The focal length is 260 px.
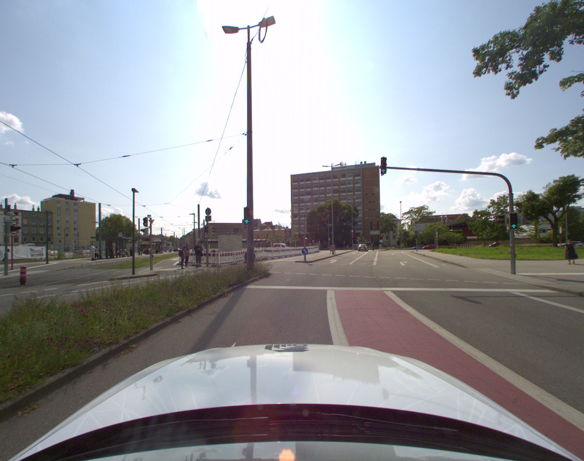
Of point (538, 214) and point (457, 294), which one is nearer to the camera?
point (457, 294)

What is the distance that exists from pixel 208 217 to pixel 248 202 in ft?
29.8

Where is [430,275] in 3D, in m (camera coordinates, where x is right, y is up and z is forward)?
(6.82, -2.22, 13.15)

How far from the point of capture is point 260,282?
1026 centimetres

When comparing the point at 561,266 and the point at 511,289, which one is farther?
the point at 561,266

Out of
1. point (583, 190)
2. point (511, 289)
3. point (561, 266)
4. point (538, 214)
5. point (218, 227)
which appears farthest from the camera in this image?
point (218, 227)

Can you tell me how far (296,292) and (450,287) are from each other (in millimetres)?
5739

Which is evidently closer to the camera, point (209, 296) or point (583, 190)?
point (209, 296)

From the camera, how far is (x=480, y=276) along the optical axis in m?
13.1

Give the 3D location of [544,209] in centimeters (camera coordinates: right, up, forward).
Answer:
(3982, 323, 4332)

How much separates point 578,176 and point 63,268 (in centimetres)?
6388

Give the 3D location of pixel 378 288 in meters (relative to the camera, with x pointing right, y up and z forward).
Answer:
(2.98, -2.02, 9.19)

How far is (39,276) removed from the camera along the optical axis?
14.9 meters

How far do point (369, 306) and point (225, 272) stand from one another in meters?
4.79

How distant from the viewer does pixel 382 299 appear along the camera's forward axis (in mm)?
7294

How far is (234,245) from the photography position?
99.6 ft

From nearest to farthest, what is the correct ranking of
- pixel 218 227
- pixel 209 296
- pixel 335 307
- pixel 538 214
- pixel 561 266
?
pixel 335 307 → pixel 209 296 → pixel 561 266 → pixel 538 214 → pixel 218 227

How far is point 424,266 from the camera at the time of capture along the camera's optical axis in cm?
1861

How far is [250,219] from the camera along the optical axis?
1253cm

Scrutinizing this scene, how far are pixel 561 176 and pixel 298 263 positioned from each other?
45.7 metres

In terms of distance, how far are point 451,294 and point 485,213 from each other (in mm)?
90197

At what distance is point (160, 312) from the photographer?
4.93m

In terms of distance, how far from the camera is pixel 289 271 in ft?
47.7
